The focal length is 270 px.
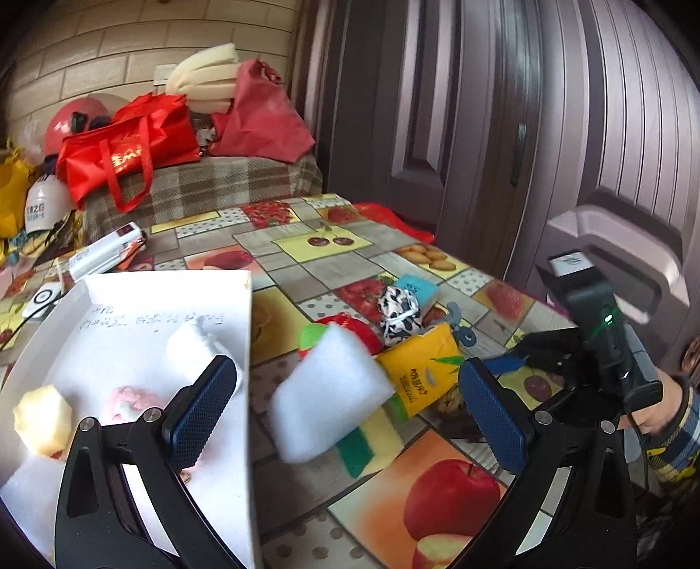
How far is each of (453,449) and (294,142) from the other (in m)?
0.781

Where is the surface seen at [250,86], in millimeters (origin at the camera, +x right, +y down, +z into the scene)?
(-263, -548, 557)

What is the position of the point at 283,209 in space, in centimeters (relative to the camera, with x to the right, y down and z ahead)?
(-14.5, -17.6, 59.1)

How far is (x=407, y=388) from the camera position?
0.178 m

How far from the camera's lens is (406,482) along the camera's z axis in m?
0.146

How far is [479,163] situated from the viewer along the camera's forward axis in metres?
0.617

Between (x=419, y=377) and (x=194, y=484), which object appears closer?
(x=194, y=484)

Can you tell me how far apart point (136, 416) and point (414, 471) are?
18.8cm

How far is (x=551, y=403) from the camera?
5.01 inches

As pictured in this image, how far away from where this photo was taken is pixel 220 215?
1.741 ft

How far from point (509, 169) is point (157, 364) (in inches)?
26.96

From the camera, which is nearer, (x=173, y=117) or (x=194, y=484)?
(x=194, y=484)

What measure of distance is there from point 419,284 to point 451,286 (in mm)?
89

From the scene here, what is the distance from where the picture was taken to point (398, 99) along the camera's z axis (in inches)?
29.48

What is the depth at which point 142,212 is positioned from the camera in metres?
0.529

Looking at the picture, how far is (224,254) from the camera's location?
0.407m

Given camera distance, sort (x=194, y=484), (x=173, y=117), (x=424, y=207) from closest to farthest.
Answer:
1. (x=194, y=484)
2. (x=173, y=117)
3. (x=424, y=207)
